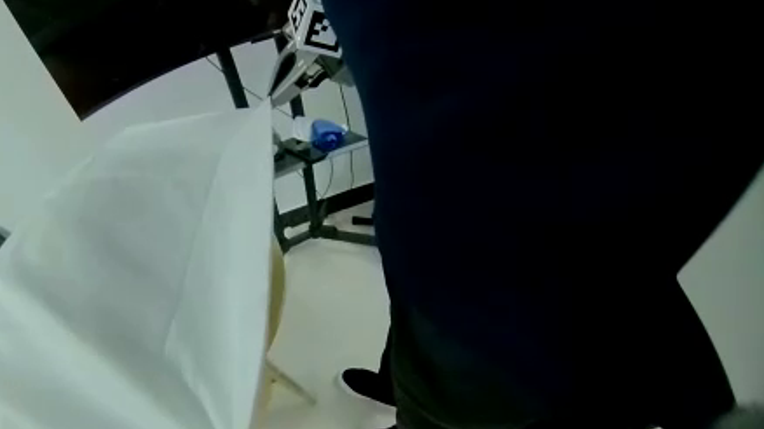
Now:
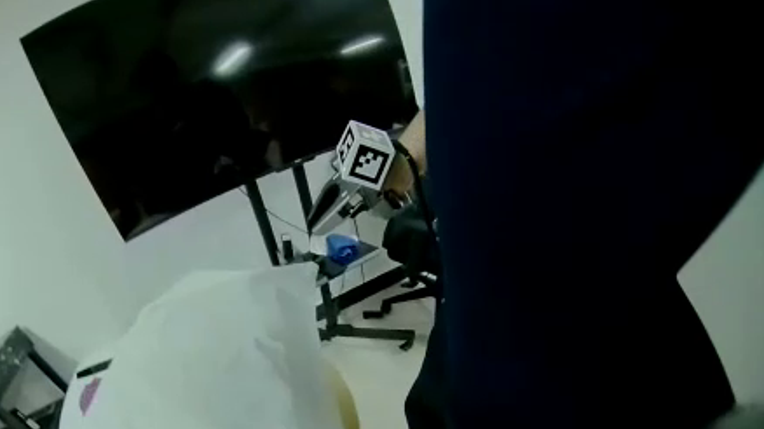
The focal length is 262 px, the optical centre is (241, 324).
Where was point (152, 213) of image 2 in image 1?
[113, 92]
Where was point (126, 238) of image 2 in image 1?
[82, 117]
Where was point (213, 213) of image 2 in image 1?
[183, 91]
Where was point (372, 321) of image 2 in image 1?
[360, 227]
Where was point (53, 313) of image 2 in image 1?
[23, 208]
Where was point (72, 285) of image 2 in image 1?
[40, 176]
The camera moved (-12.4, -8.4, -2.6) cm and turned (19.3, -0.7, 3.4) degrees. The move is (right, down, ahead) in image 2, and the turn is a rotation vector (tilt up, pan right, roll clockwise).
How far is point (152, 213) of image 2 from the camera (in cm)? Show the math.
In image 1: (113, 92)
Lens distortion: too large to triangulate
Depth by eye ~ 73.2 cm
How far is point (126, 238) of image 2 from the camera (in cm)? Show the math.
In image 1: (82, 117)
Lens distortion: too large to triangulate
Depth by eye ~ 74.5 cm
